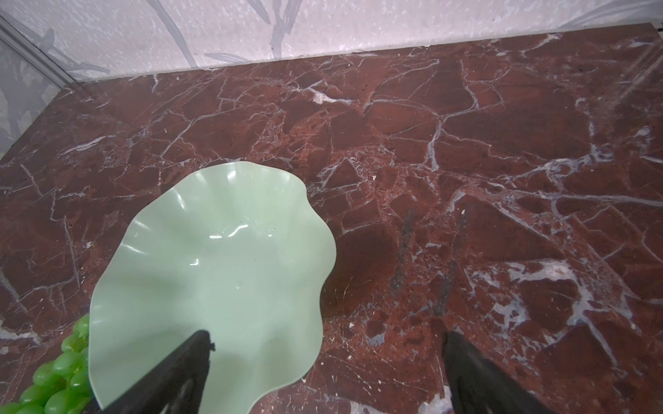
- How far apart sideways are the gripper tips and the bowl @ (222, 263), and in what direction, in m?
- 0.114 meters to the left, approximately.
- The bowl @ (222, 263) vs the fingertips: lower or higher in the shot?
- In the shot, the bowl @ (222, 263) appears higher than the fingertips.
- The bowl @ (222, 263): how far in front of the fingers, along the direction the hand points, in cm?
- That'd be 15.4 centimeters.
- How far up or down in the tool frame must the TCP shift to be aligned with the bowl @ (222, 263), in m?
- It's 0.088 meters down in the gripper's frame.
